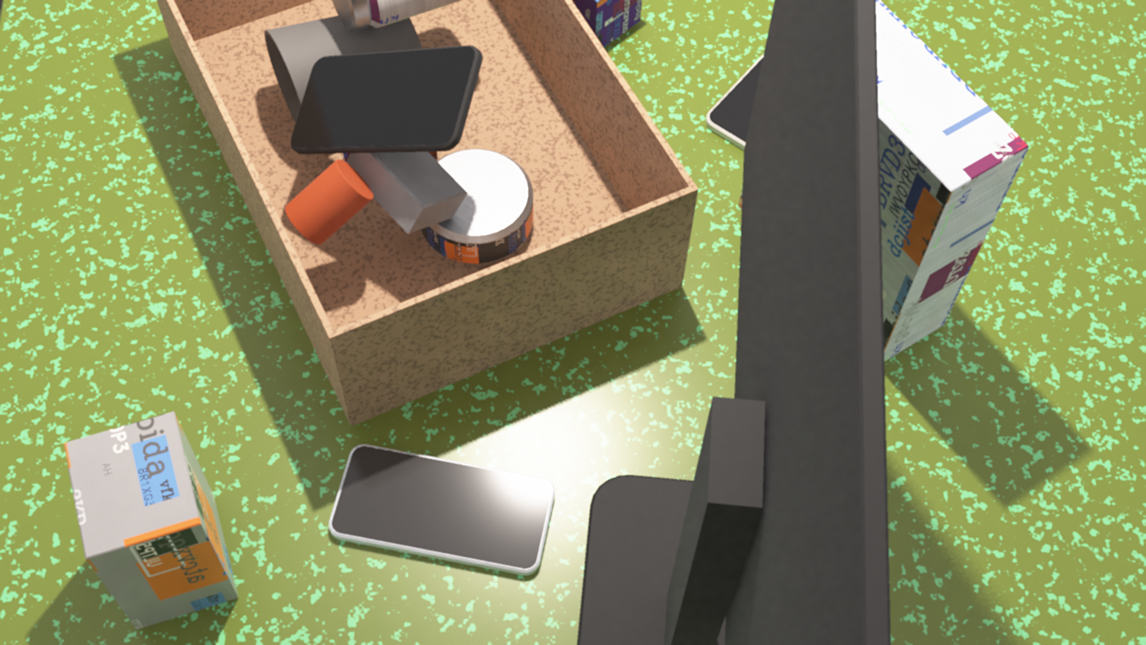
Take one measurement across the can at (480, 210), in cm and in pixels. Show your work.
Real size ≈ 8.7 cm
Opposite edges: (468, 263), (494, 152)
Apparent size = sqrt((494 - 468)^2 + (263 - 152)^2) = 114 px
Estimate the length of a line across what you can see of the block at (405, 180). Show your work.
Real size ≈ 6.5 cm
Opposite edges: (379, 153), (444, 220)
Apparent size = sqrt((444 - 379)^2 + (220 - 153)^2) = 93 px
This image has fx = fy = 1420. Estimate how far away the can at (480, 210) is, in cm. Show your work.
Depth = focal length * real size / apparent size = 1420 * 8.7 / 114 = 108.4 cm
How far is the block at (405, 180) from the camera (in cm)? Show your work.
Depth = focal length * real size / apparent size = 1420 * 6.5 / 93 = 99.2 cm
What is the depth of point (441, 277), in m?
1.037
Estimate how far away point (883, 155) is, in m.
0.874
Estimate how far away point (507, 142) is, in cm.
110.1
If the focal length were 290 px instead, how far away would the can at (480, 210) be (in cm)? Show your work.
Depth = focal length * real size / apparent size = 290 * 8.7 / 114 = 22.1 cm
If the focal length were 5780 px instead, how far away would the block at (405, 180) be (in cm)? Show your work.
Depth = focal length * real size / apparent size = 5780 * 6.5 / 93 = 404.0 cm
